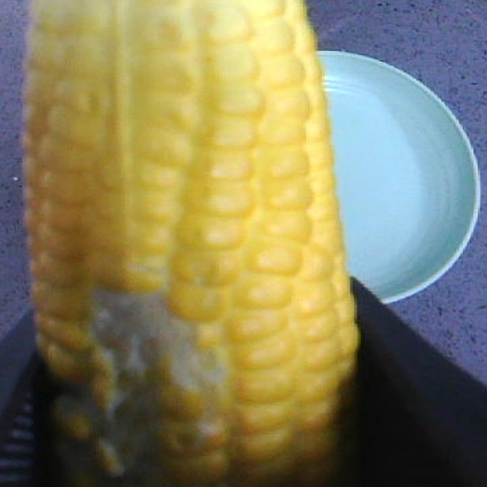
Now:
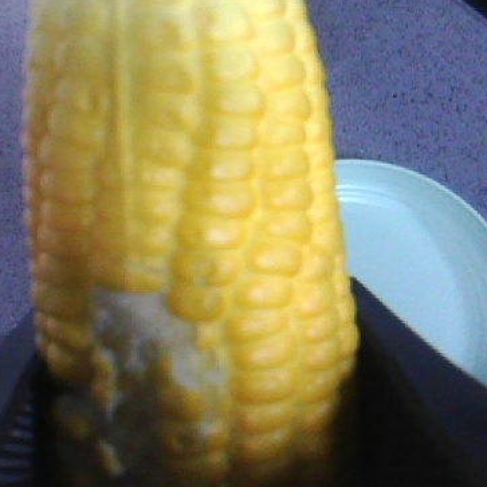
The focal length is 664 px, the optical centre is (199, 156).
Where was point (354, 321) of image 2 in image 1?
on the gripper
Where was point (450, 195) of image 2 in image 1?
[418, 85]
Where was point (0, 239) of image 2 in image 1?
[5, 107]
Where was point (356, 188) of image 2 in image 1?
[334, 80]
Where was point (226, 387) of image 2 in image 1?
moved
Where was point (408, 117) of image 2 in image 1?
[390, 23]
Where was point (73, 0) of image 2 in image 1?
moved
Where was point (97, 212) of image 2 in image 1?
moved
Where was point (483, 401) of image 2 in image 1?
on the gripper
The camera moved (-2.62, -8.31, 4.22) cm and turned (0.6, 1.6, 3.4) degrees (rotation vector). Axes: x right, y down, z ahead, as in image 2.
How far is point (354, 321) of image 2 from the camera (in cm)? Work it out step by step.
Match in image 1: it moves with the camera, so can't triangulate
Depth by eye: about 9.7 cm
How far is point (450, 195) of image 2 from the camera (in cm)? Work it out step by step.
Match in image 1: (418, 85)
Lens distortion: small
With the camera's turn undone = (418, 85) rotated by (-0.6, -1.6, -3.4) degrees = (393, 80)
Shift in y = 80 - 195 = -115 px
Pixels from centre = 80 - 156 = -76 px
Depth = (focal length * move down - pixels from centre * move ahead) / shift = (664 * (-8.31) - (-76) * 4.22) / (-115) = (-5517.84 - (-320.72)) / (-115) = -5197.12 / (-115) = 45.2 cm
